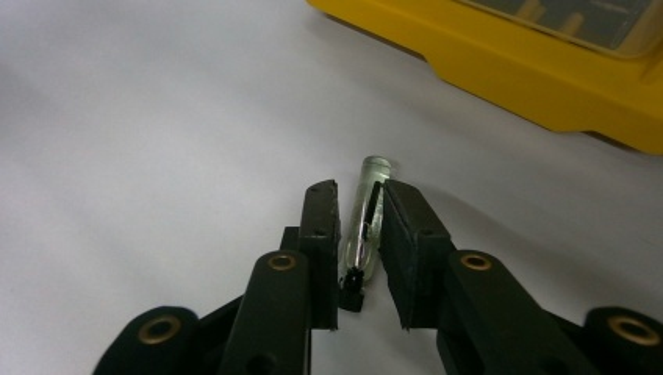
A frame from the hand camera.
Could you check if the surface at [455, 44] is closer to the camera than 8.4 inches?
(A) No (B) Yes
B
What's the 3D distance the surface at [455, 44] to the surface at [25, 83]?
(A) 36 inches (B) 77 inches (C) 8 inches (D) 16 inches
C
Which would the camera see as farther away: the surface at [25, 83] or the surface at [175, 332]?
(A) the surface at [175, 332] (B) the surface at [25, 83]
B
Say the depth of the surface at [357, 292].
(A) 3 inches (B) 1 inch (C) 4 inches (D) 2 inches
C
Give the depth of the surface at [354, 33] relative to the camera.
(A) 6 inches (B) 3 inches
A
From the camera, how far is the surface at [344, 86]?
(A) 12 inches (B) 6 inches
B
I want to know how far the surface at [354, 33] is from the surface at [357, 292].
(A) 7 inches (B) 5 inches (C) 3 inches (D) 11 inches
B
